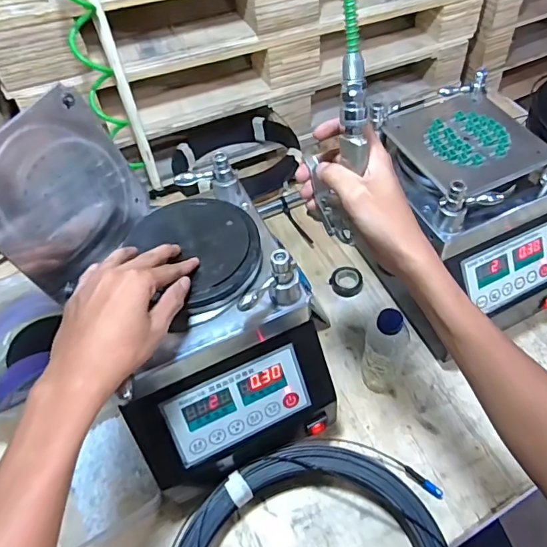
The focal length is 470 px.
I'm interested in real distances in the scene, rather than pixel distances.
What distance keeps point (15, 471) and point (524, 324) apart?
705mm

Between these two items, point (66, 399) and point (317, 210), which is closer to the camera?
point (66, 399)

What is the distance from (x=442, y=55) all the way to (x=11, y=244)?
3.551 ft

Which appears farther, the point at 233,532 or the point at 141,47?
the point at 141,47

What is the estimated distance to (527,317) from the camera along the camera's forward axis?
724mm

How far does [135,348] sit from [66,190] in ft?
0.680

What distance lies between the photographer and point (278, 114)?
40.80 inches

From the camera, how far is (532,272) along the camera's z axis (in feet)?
2.049

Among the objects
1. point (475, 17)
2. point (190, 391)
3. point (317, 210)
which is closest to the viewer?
point (317, 210)

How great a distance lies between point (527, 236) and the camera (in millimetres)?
607

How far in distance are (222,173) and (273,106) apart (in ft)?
1.664

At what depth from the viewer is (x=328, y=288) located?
0.799 metres

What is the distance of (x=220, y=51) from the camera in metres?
0.909

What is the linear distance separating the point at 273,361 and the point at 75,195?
0.279 metres

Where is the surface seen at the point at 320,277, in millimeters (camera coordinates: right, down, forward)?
(85, 4, 819)

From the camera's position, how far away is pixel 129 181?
1.920 feet

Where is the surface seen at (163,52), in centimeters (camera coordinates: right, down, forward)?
(-19.6, -40.9, 88.0)

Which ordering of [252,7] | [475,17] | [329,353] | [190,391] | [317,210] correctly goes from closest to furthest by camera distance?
[317,210] → [190,391] → [329,353] → [252,7] → [475,17]

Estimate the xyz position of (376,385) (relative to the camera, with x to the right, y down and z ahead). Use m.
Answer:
(0.153, 0.161, 0.686)

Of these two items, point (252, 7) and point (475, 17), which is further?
point (475, 17)

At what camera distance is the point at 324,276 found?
817mm

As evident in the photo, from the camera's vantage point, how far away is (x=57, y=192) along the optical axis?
512mm

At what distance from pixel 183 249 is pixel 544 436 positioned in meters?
0.390
